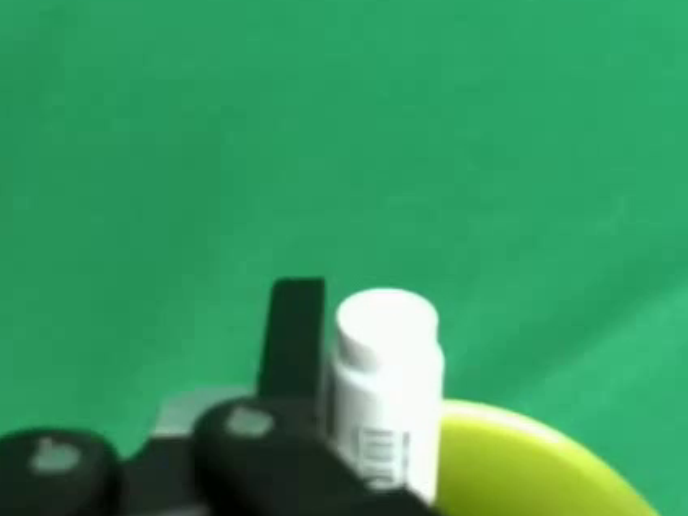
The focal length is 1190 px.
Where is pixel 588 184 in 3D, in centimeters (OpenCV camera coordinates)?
(7.0, -2.1, 33.8)

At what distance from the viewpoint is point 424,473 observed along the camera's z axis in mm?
168

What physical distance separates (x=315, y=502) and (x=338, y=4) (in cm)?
25.4

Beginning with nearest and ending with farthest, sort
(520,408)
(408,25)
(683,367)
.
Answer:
(520,408), (683,367), (408,25)

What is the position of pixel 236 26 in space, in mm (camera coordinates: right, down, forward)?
(-30, -64, 324)

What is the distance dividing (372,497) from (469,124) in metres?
0.24

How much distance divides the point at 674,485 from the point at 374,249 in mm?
96

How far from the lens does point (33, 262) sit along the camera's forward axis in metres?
0.28

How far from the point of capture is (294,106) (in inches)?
12.51

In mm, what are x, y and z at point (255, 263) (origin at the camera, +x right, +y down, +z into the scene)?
(-22, 1, 293)

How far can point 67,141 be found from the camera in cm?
29.2

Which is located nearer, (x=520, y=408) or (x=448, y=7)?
(x=520, y=408)

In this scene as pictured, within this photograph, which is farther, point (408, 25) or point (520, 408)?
point (408, 25)

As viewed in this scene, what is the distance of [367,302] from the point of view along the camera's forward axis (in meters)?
0.16

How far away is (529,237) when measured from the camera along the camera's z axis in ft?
1.06

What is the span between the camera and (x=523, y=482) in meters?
0.19

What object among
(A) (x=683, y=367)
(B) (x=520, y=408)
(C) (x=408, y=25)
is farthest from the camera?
(C) (x=408, y=25)

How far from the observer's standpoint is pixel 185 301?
283mm

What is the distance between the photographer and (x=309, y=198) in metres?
0.31

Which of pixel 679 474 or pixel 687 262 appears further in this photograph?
pixel 687 262

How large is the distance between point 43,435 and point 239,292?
171 mm

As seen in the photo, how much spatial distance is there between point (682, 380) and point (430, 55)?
11.4cm

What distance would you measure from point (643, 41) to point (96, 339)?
20.0 centimetres
